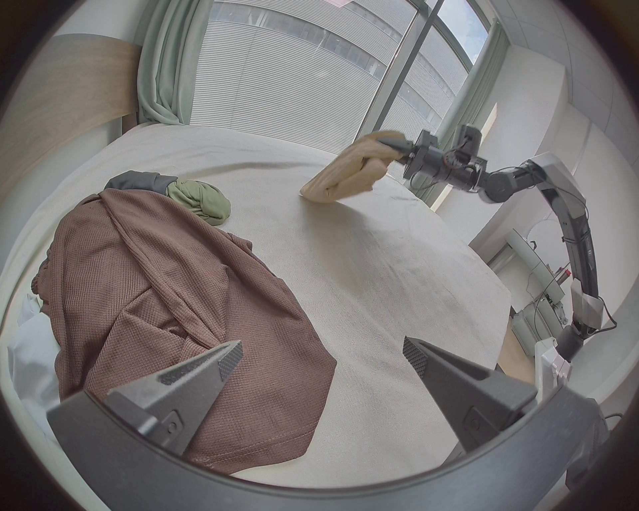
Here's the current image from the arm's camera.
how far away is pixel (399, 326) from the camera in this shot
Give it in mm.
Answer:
264 mm, roughly.
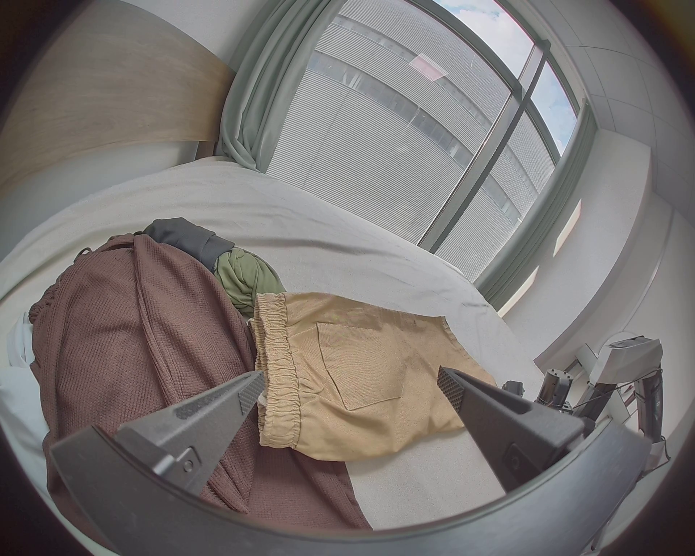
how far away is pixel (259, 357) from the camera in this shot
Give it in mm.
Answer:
164 mm, roughly.
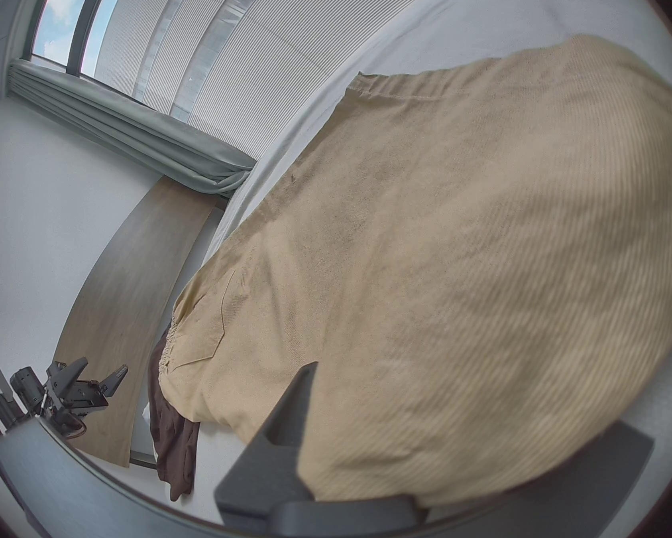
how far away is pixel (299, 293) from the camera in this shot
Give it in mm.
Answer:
144 mm, roughly.
